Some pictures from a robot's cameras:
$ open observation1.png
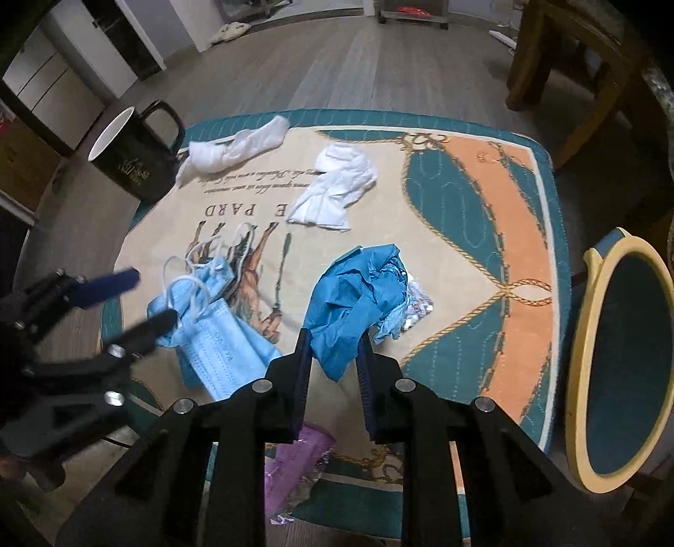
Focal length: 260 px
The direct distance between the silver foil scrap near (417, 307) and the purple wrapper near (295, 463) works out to 0.14m.
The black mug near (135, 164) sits 0.21m from the camera.
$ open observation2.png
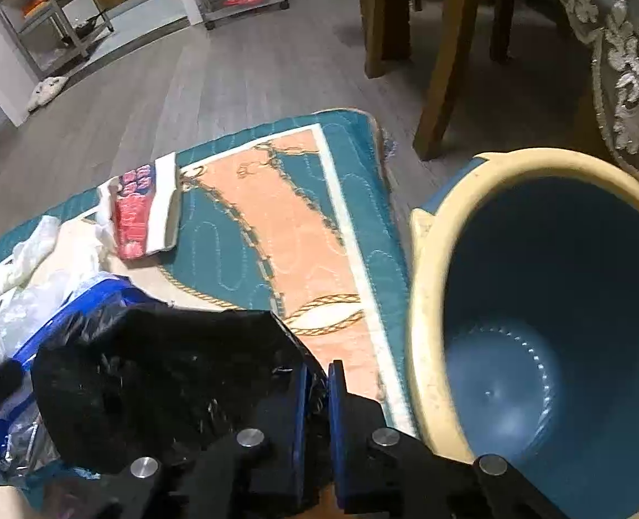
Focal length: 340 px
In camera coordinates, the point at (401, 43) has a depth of 0.70m.
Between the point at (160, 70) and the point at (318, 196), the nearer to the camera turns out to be the point at (318, 196).
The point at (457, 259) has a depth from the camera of 0.19m.
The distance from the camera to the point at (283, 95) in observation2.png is 0.72m.
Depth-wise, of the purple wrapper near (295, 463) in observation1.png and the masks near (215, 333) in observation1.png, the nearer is the purple wrapper.
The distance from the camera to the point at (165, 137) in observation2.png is 0.72m.
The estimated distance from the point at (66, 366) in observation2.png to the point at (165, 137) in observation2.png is 0.75m.
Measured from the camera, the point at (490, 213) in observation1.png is 0.19m away.
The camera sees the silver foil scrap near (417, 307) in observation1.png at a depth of 0.18m.
